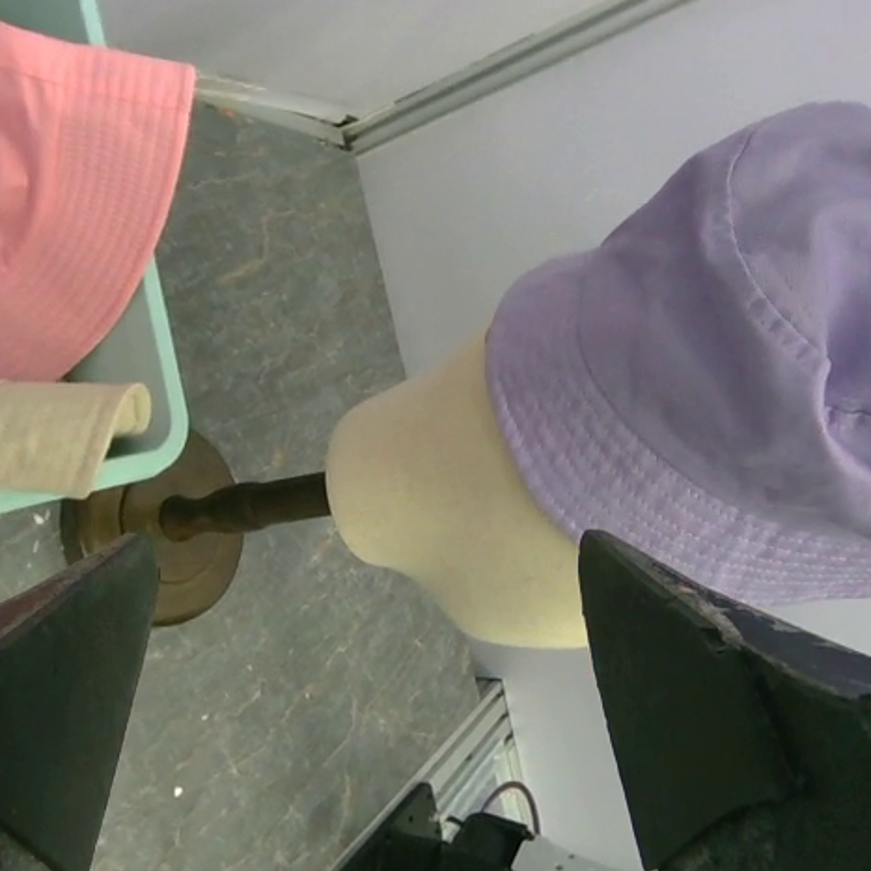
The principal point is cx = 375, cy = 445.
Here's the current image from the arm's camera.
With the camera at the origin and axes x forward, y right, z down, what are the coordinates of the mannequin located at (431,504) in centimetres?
[36.1, 2.8, 2.9]
